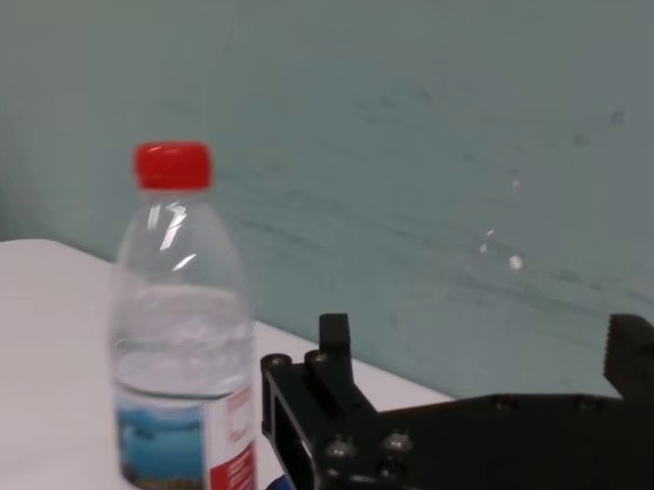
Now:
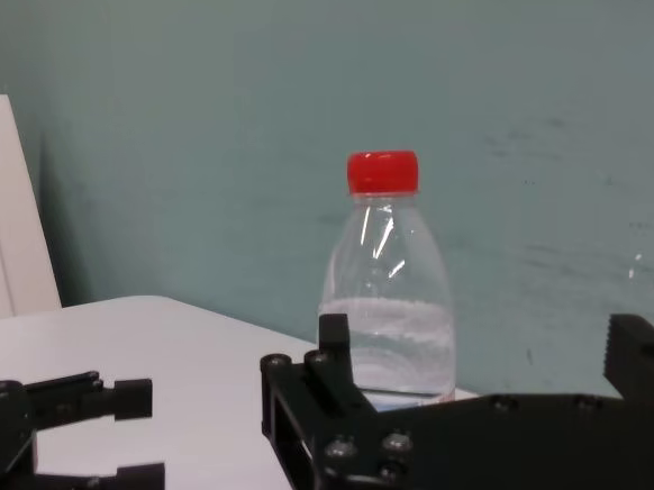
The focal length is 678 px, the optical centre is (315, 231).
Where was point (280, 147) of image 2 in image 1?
[166, 94]
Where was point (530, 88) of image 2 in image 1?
[400, 54]
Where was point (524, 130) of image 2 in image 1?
[393, 98]
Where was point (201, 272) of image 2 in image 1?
[93, 218]
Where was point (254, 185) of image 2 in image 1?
[142, 133]
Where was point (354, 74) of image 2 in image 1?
[236, 23]
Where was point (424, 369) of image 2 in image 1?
[207, 372]
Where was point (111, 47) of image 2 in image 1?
out of view
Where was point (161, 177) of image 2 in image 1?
[51, 115]
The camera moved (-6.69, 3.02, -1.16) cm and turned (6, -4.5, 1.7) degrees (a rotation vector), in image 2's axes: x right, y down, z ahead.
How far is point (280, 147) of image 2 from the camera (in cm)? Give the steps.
Same point in image 1: (166, 94)
Lens distortion: small
Without the rotation = (166, 94) rotated by (-6, 4.5, -1.7) degrees = (220, 172)
Parallax in x = 220 - 280 = -60 px
Pixels from centre = 220 - 315 = -95 px
Depth = (focal length * move right - pixels from centre * move ahead) / parallax = (678 * (-6.69) - (-95) * (-1.16)) / (-60) = (-4535.82 - 110.2) / (-60) = -4646.02 / (-60) = 77.4 cm
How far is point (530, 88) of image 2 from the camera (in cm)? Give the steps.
Same point in image 1: (400, 54)
Lens distortion: small
Without the rotation = (400, 54) rotated by (-6, 4.5, -1.7) degrees = (448, 123)
Parallax in x = 448 - 530 = -82 px
Pixels from centre = 448 - 315 = 133 px
Depth = (focal length * move right - pixels from centre * move ahead) / parallax = (678 * (-6.69) - 133 * (-1.16)) / (-82) = (-4535.82 - (-154.28)) / (-82) = -4381.54 / (-82) = 53.4 cm
